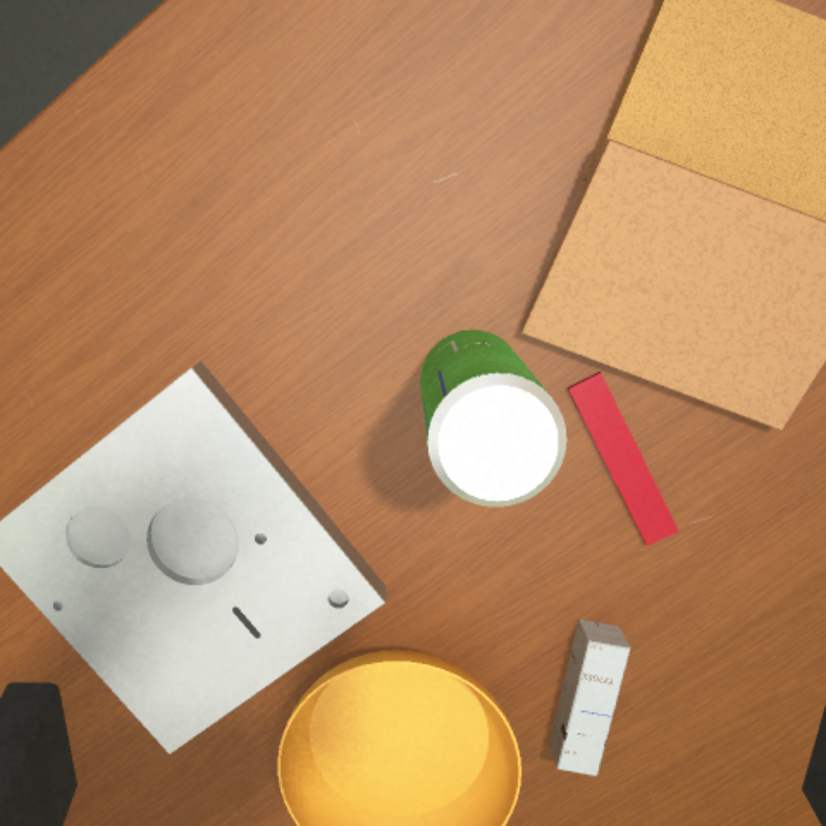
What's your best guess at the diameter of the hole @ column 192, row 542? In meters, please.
0.050 m
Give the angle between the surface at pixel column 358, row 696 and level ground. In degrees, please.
0 deg
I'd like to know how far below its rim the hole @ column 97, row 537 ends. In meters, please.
0.004 m
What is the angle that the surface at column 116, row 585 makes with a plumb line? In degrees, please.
90 deg
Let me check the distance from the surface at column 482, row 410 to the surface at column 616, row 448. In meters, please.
0.161 m
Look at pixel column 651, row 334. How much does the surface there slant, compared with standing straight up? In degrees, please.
78 deg
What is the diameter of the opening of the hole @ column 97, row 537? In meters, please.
0.035 m
